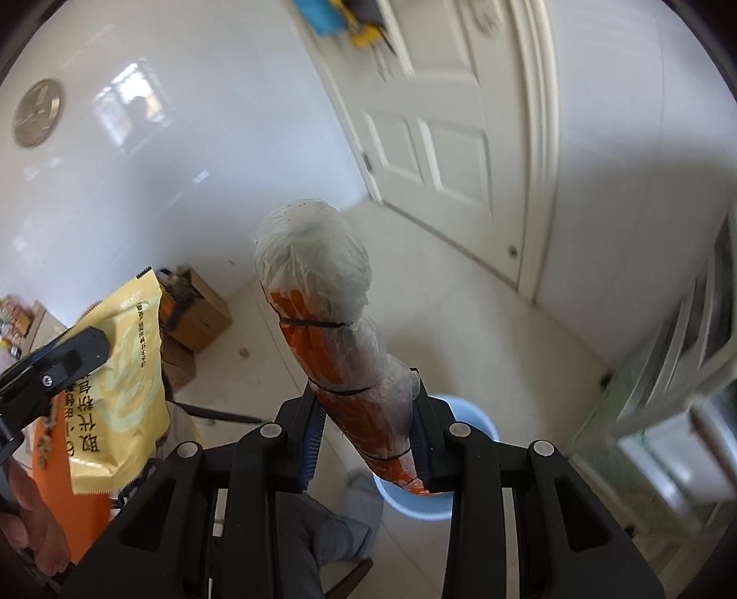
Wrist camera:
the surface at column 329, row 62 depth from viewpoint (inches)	30
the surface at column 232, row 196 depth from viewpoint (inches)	41
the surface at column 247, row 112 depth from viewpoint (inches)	33
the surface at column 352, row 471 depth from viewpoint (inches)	27
